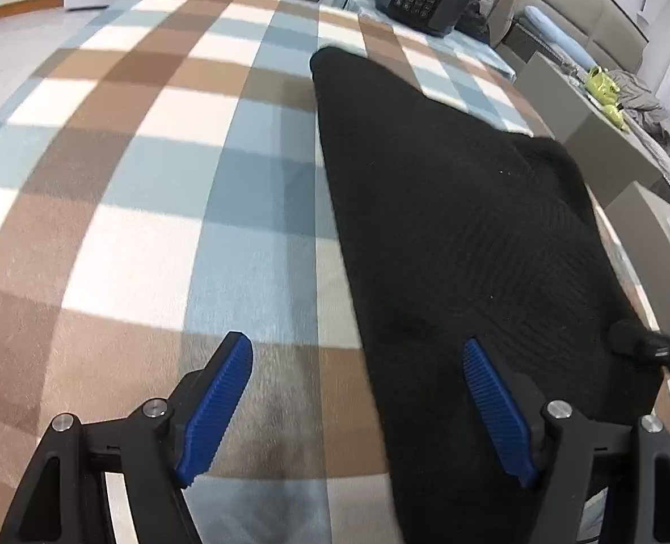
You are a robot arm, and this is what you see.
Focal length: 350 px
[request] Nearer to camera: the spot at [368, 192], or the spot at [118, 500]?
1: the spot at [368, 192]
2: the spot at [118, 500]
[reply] 2
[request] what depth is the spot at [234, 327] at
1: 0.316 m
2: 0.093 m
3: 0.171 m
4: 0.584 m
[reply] 3
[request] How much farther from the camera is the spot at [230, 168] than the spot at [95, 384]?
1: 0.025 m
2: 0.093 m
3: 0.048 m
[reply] 2
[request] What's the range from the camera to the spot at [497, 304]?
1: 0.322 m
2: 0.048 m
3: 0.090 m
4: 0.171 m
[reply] 4
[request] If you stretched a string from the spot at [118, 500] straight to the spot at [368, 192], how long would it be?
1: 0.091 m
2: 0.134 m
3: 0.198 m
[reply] 3
